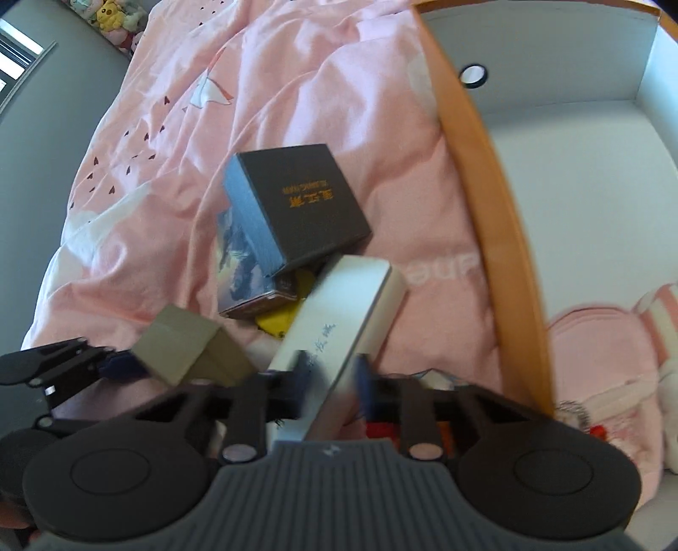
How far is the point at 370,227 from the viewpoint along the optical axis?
0.691 ft

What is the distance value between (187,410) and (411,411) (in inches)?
2.28

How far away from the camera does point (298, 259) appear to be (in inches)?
6.66

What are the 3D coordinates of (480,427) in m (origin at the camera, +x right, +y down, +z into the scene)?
(0.034, 0.032, 0.062)

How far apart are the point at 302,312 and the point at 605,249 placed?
0.683ft

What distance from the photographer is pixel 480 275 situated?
185 millimetres

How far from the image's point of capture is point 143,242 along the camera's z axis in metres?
0.240

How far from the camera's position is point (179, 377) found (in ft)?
0.473

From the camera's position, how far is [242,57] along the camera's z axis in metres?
0.317

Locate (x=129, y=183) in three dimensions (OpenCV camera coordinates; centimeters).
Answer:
(-25.9, -12.9, 33.2)

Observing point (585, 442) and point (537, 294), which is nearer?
point (585, 442)

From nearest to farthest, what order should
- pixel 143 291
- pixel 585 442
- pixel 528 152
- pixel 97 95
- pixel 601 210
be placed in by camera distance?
pixel 585 442 → pixel 601 210 → pixel 528 152 → pixel 143 291 → pixel 97 95

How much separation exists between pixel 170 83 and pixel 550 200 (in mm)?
513

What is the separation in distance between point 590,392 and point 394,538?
134 mm

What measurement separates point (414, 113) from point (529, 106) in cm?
10.3

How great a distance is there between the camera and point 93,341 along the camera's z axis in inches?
7.73

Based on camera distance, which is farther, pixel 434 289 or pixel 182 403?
pixel 434 289

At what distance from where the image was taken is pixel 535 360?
0.081m

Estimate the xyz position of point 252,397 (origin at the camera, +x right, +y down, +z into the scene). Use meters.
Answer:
(-0.022, 0.031, 0.083)

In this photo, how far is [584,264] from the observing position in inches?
6.36

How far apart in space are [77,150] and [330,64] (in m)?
1.464

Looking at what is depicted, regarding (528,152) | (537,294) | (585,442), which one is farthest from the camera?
(528,152)

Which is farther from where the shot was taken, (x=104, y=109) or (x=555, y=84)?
(x=104, y=109)
